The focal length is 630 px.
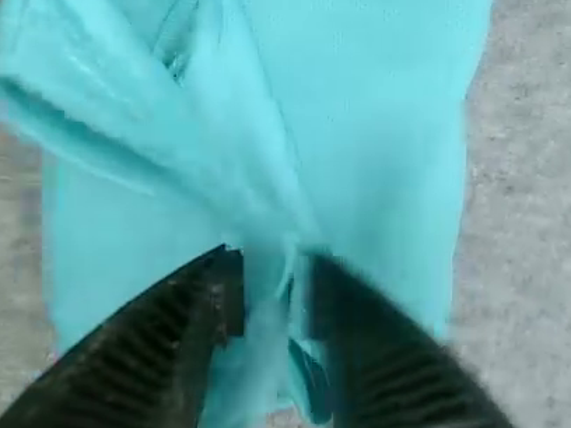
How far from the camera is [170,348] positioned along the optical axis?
10.5 cm

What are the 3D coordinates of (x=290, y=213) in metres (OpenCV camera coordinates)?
(0.001, 0.000, 0.169)

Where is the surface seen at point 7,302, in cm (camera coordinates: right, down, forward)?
(-8.5, 2.7, 19.7)

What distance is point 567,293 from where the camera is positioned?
239mm

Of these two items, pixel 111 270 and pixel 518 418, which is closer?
pixel 111 270

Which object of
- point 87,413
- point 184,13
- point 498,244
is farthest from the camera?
point 498,244

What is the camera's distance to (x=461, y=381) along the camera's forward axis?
9.7 cm

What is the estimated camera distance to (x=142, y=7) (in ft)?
0.50

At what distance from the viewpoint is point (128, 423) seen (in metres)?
0.09

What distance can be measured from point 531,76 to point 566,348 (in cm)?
11.6

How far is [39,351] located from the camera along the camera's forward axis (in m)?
0.21

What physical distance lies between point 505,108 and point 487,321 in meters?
0.08

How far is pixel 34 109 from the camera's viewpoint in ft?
0.50

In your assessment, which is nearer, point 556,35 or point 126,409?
point 126,409

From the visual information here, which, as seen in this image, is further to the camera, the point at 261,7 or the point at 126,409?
the point at 261,7

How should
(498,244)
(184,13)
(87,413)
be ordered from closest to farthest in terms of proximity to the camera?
(87,413) → (184,13) → (498,244)

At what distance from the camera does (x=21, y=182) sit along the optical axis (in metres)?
0.18

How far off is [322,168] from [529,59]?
74mm

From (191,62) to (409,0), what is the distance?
2.32 inches

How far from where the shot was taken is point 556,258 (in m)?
0.23

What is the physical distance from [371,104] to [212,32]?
0.05 metres

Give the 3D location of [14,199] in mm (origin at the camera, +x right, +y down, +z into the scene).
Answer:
(-77, -4, 181)

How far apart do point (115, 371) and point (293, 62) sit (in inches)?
3.71
